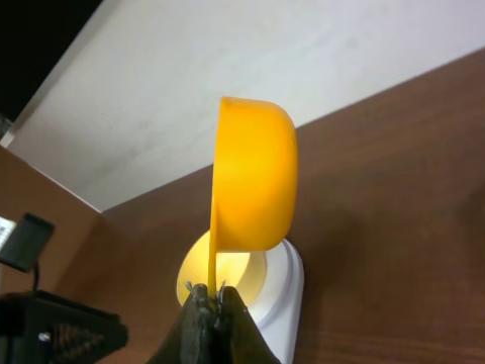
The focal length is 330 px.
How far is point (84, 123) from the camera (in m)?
0.819
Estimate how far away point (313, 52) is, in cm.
51.6
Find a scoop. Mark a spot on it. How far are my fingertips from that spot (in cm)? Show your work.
Where the fingertips would meet: pixel (218, 302), depth ≈ 9.5 cm
Scoop: pixel (257, 156), depth ≈ 10.1 cm
Ahead = object depth - fingertip depth = 10.1 - 9.5 = 0.6 cm
Right of the fingertips ≈ 1.2 cm
Down from the fingertips ≈ -4.3 cm
Distance = sqrt(ahead^2 + right^2 + down^2) = sqrt(0.6^2 + 1.2^2 + (-4.3)^2) = 4.5 cm
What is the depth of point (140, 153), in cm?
83.6
